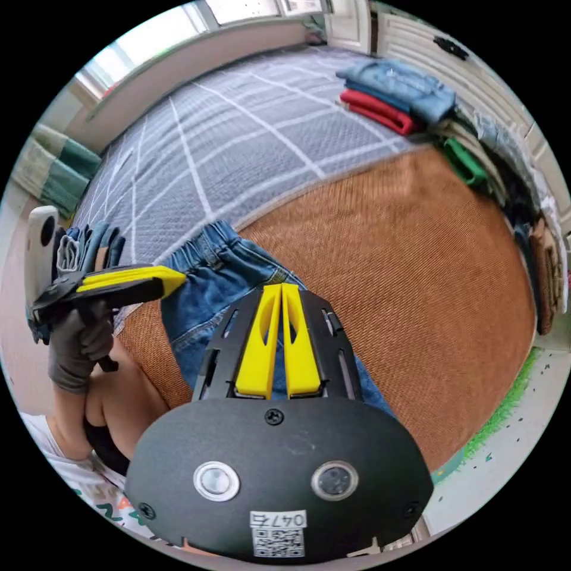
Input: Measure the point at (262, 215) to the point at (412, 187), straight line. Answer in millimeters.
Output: 285 mm
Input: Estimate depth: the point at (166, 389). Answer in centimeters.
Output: 22.6 cm
